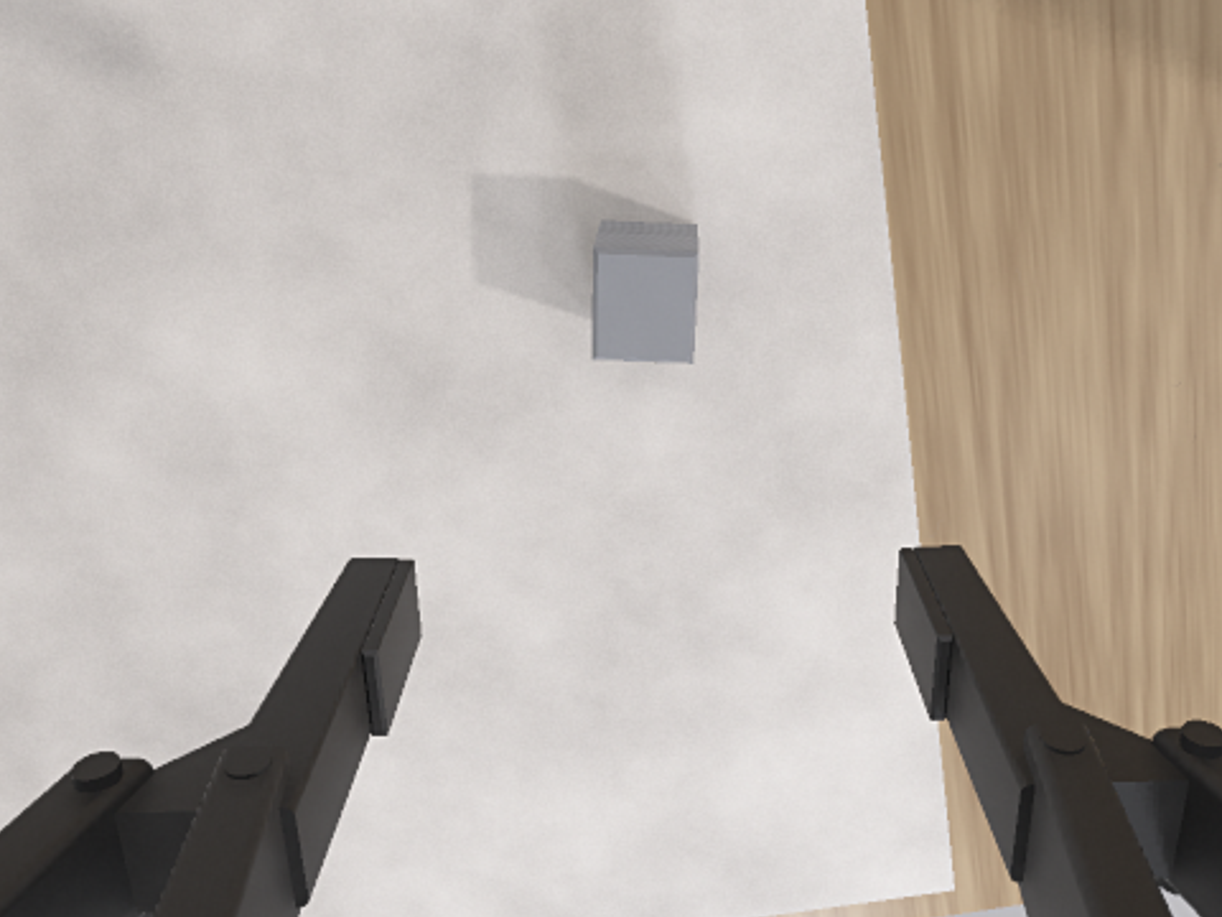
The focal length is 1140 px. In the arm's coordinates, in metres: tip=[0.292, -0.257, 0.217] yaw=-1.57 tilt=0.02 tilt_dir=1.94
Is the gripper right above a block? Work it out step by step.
Block: pixel (645, 291)
Where the gripper would land: (666, 336)
Offset right in the image ~ -0.005 m
Offset up in the image ~ 0.011 m
Image right, in the arm's axes = (cos(yaw), sin(yaw)) = (cos(-1.57), sin(-1.57)) = (0.001, -1.000)
Image up, in the arm's axes = (-sin(yaw), cos(yaw)) = (1.000, 0.001)
Move = offset right * image right + offset up * image up = -0.005 * (0.001, -1.000) + 0.011 * (1.000, 0.001) = (0.011, 0.005) m
New position = tip + move = (0.292, -0.257) + (0.011, 0.005) = (0.303, -0.252) m
Distance to move = sqrt(0.011**2 + 0.005**2) = 0.012 m
Lined up (within 0.02 m)? 0.012 < 0.02, so yes
